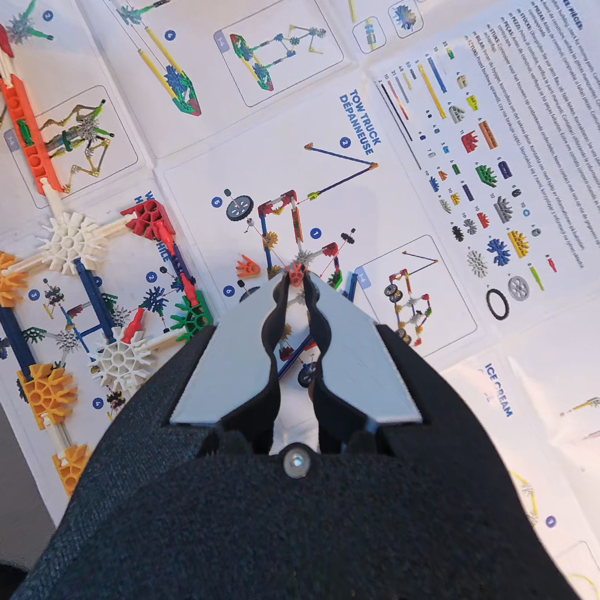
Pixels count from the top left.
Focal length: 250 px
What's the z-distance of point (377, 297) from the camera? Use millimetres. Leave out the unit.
155

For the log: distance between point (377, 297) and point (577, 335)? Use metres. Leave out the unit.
0.122

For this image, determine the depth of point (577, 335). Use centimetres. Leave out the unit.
15.3

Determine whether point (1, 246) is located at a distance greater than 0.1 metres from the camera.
Yes.

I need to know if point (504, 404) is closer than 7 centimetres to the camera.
No.

